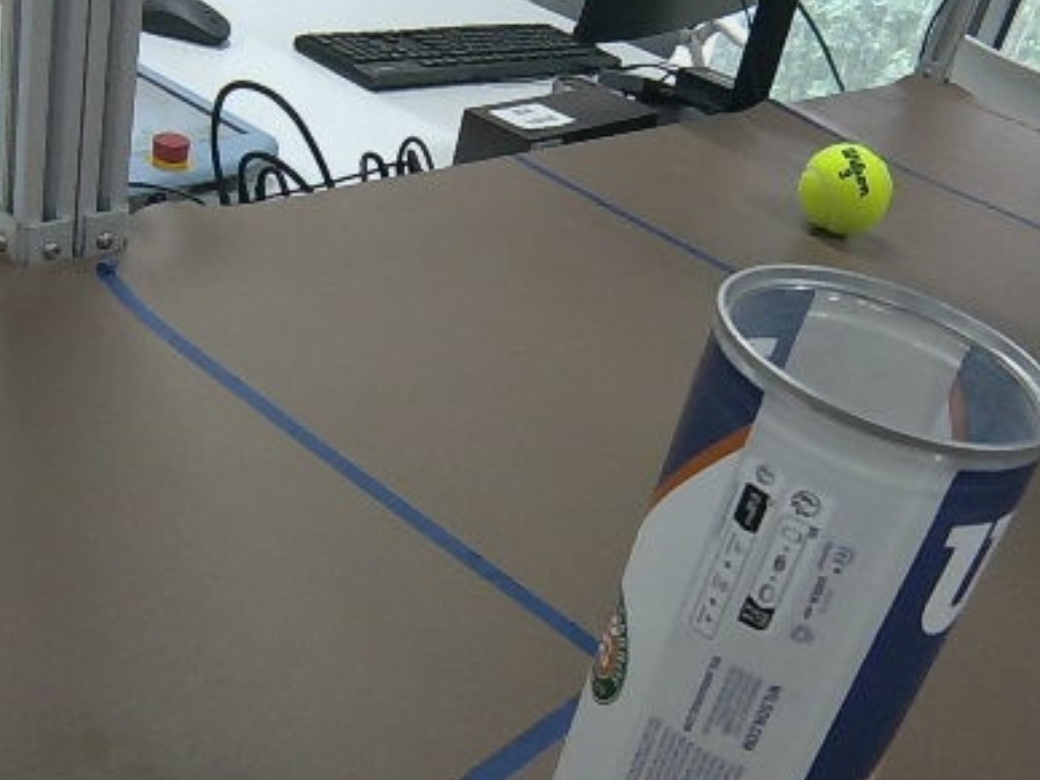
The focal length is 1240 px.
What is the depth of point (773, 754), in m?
0.28
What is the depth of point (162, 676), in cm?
43.0
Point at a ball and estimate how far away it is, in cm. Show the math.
Position in the image: (848, 180)
Edges: (800, 188), (891, 188)
Size in pixels = 891 - 800 = 91 px
Real size ≈ 6.7 cm
Distance from the camera = focal length × real size / size in pixels = 1240 × 6.7 / 91 = 91.3 cm
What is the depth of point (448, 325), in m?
0.70
